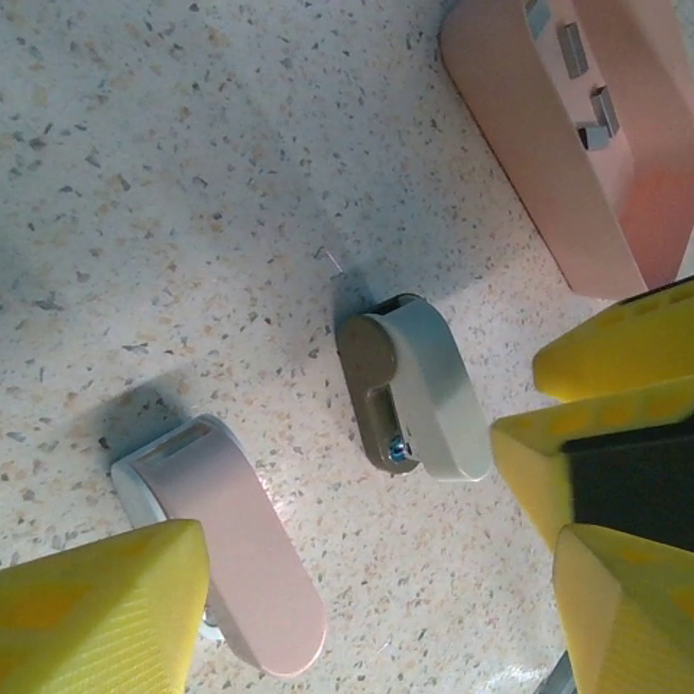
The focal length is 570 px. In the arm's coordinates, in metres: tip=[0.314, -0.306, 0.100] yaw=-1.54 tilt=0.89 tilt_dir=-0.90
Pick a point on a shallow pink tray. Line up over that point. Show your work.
Shallow pink tray: at (576, 203)
Spot straight below the gripper: (215, 491)
Offset right in the picture ≈ 0.172 m
Offset up in the picture ≈ 0.100 m
Picture right, in the arm's axes = (cos(yaw), sin(yaw)) = (cos(-1.54), sin(-1.54)) = (0.031, -1.000)
Picture up, in the arm's axes = (-sin(yaw), cos(yaw)) = (1.000, 0.031)
Move = offset right × picture right + offset up × picture up = 0.172 × (0.031, -1.000) + 0.100 × (1.000, 0.031) = (0.105, -0.169) m
New position = tip + move = (0.314, -0.306) + (0.105, -0.169) = (0.419, -0.475) m
Distance to move = √(0.105² + (-0.169)²) = 0.199 m
Already lined up (within 0.02 m)? 0.199 ≥ 0.02, so no
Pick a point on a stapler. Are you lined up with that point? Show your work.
Stapler: at (418, 411)
Spot straight below the gripper: (215, 491)
Offset right in the picture ≈ 0.073 m
Offset up in the picture ≈ 0.014 m
Picture right, in the arm's axes = (cos(yaw), sin(yaw)) = (cos(-1.54), sin(-1.54)) = (0.031, -1.000)
Picture up, in the arm's axes = (-sin(yaw), cos(yaw)) = (1.000, 0.031)
Move = offset right × picture right + offset up × picture up = 0.073 × (0.031, -1.000) + 0.014 × (1.000, 0.031) = (0.016, -0.073) m
New position = tip + move = (0.314, -0.306) + (0.016, -0.073) = (0.330, -0.379) m
Distance to move = √(0.016² + (-0.073)²) = 0.075 m
Lined up (within 0.02 m)? 0.075 ≥ 0.02, so no
